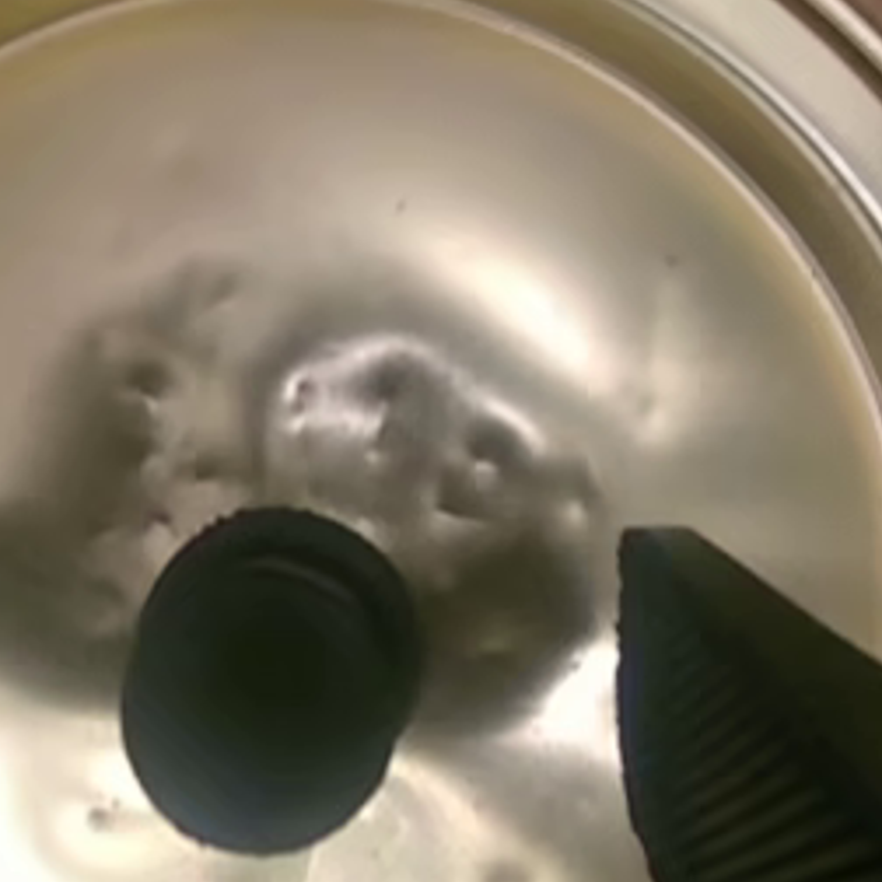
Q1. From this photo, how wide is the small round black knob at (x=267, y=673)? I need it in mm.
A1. 24

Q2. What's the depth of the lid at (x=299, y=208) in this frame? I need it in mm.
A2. 140

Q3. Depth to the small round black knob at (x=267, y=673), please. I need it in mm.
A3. 112

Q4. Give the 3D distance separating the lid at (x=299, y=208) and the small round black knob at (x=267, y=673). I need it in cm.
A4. 4.8

